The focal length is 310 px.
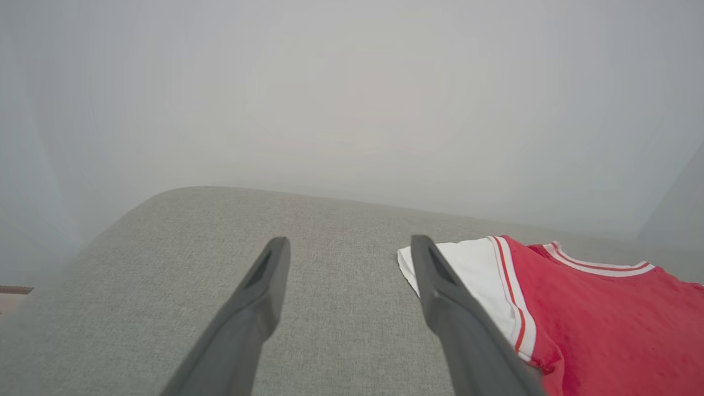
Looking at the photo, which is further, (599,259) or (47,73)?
(47,73)

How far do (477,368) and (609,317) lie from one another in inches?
12.70

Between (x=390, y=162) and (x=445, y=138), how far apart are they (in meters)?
0.107

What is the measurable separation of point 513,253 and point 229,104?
0.479m

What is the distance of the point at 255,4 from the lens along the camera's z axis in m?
0.439

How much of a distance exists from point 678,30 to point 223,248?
74.9 cm

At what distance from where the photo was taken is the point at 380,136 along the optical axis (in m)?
0.545

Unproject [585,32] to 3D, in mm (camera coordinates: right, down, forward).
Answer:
(364, -258, 455)

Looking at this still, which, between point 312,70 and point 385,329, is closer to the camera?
point 385,329

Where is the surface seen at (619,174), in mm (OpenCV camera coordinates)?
(526, -46, 581)

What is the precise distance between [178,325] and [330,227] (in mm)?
186

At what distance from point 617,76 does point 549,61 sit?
0.129 m

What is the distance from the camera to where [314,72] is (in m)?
0.488

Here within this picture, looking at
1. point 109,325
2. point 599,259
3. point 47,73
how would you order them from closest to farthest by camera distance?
point 109,325, point 599,259, point 47,73

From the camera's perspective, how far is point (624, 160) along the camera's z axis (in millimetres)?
565

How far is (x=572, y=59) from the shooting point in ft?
1.562

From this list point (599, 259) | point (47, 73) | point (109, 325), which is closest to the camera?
point (109, 325)

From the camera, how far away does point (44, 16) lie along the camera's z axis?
440mm

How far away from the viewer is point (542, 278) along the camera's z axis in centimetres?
32.3

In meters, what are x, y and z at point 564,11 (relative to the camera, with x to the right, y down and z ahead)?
(0.321, -0.283, 0.441)

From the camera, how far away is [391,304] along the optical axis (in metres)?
0.283

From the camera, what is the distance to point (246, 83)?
0.497m
